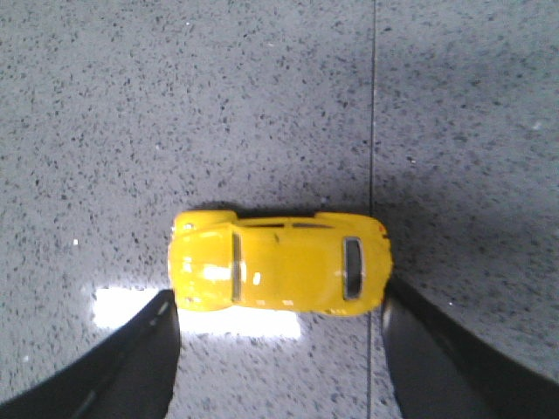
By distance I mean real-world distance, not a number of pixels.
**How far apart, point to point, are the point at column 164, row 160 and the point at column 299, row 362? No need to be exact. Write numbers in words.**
Twelve centimetres.

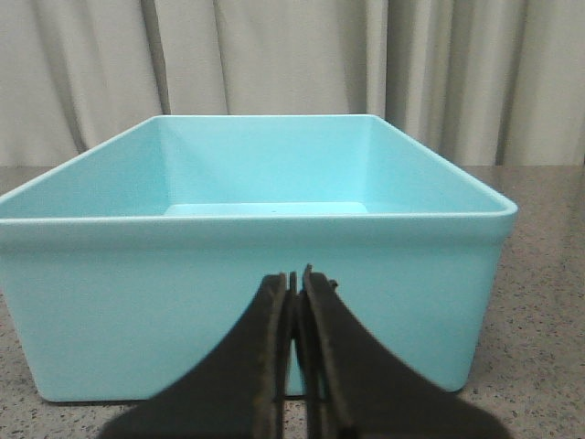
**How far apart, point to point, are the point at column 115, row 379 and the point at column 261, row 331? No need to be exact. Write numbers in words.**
Seventeen centimetres.

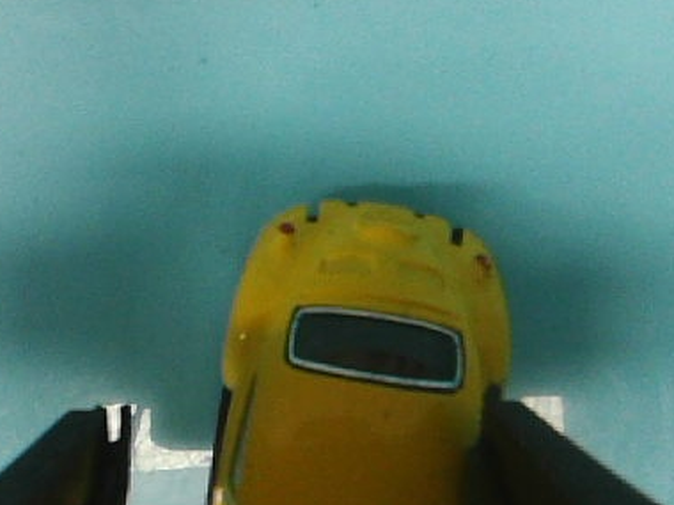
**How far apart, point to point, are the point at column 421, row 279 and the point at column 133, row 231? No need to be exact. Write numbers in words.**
Six centimetres.

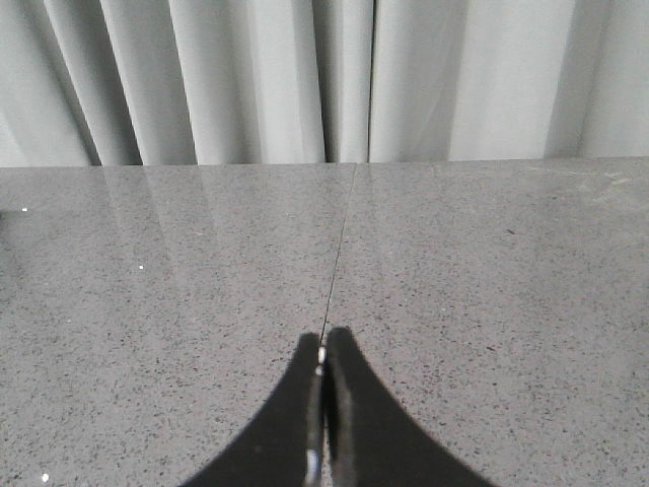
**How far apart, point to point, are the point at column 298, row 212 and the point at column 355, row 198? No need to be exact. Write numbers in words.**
Seven centimetres.

